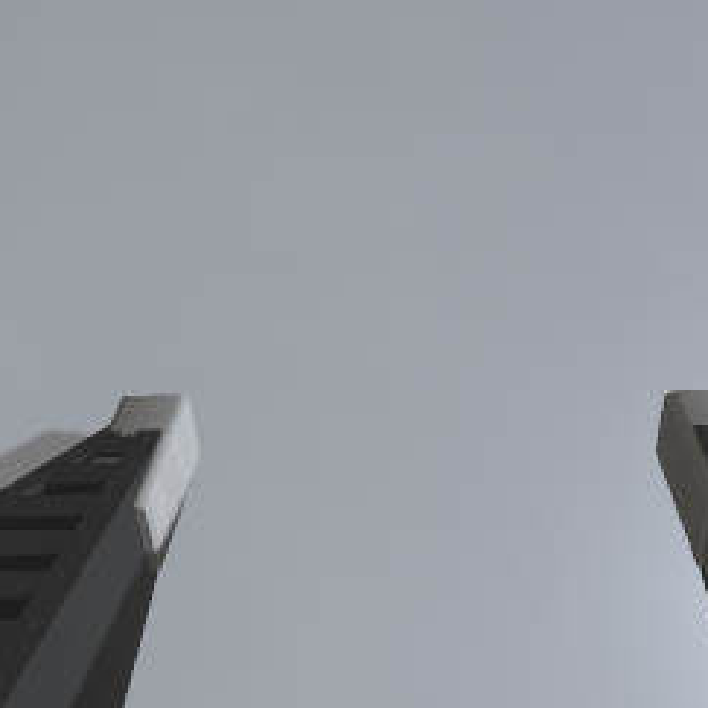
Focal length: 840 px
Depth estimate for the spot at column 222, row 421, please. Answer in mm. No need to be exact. 155 mm.
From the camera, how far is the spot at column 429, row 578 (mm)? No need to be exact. 154 mm.
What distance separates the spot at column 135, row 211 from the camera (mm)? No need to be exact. 165 mm.
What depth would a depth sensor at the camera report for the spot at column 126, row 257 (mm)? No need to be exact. 162 mm.
